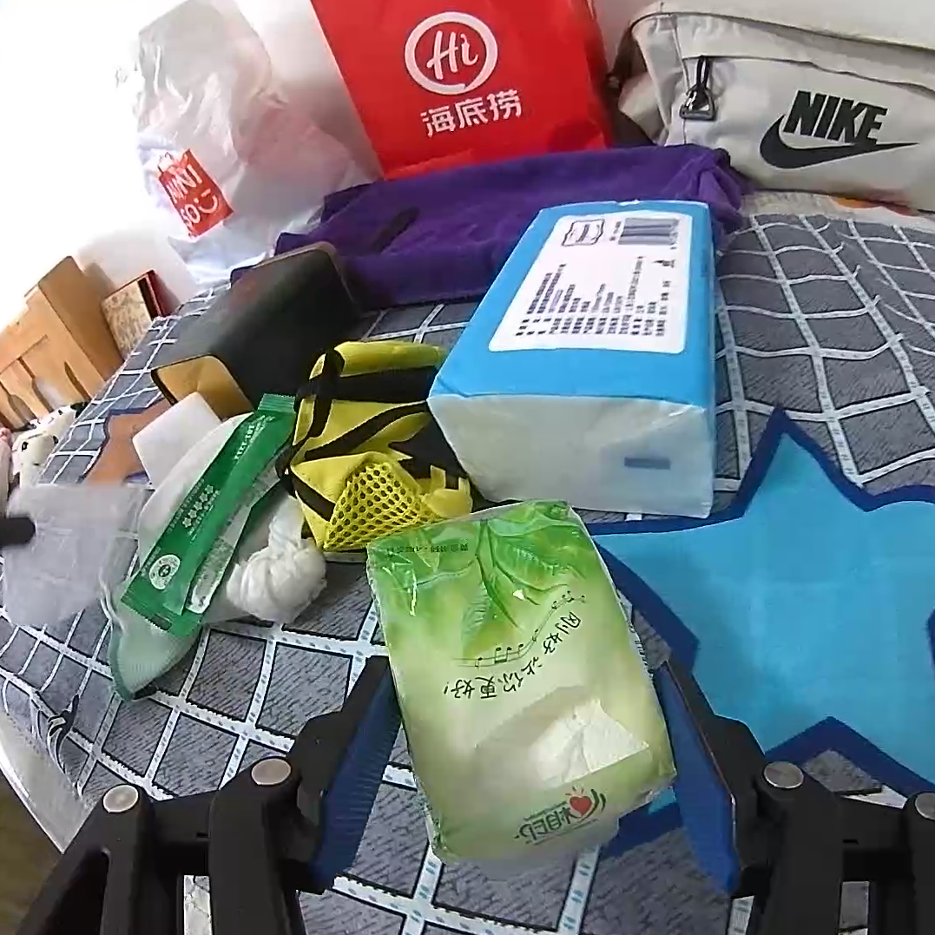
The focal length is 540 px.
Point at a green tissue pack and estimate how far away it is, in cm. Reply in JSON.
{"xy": [517, 681], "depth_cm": 10.1}
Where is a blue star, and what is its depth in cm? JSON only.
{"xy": [803, 602], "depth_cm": 14.9}
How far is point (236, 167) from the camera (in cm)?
35.5
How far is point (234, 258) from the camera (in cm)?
46.0
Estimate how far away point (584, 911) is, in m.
0.112
